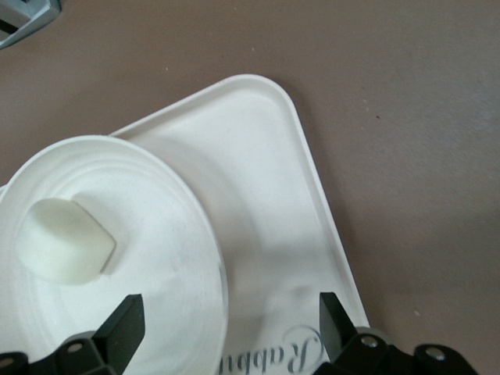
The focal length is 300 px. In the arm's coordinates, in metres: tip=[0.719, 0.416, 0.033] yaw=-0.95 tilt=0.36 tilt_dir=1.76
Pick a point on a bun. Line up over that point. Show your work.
Bun: pixel (66, 241)
Going straight down, the gripper lands at: (247, 285)
Offset right in the image ≈ -0.111 m
Offset up in the image ≈ 0.028 m
Image right, in the arm's axes = (cos(yaw), sin(yaw)) = (cos(-0.95), sin(-0.95)) = (0.582, -0.813)
Image up, in the arm's axes = (-sin(yaw), cos(yaw)) = (0.813, 0.582)
Move = offset right × image right + offset up × image up = -0.111 × (0.582, -0.813) + 0.028 × (0.813, 0.582) = (-0.042, 0.107) m
Goal = tip + move = (0.719, 0.416) + (-0.042, 0.107) = (0.677, 0.523) m
Distance to move = √((-0.042)² + 0.107²) = 0.115 m
Lined up before the move (within 0.02 m)? 0.115 ≥ 0.02, so no
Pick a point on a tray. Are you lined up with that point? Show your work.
Tray: pixel (266, 195)
Going straight down, the gripper lands at: (247, 285)
Offset right in the image ≈ 0.013 m
Offset up in the image ≈ 0.056 m
Image right, in the arm's axes = (cos(yaw), sin(yaw)) = (cos(-0.95), sin(-0.95)) = (0.582, -0.813)
Image up, in the arm's axes = (-sin(yaw), cos(yaw)) = (0.813, 0.582)
Move = offset right × image right + offset up × image up = 0.013 × (0.582, -0.813) + 0.056 × (0.813, 0.582) = (0.053, 0.022) m
Goal = tip + move = (0.719, 0.416) + (0.053, 0.022) = (0.772, 0.438) m
Distance to move = √(0.053² + 0.022²) = 0.057 m
Lined up (within 0.02 m)? 0.057 ≥ 0.02, so no
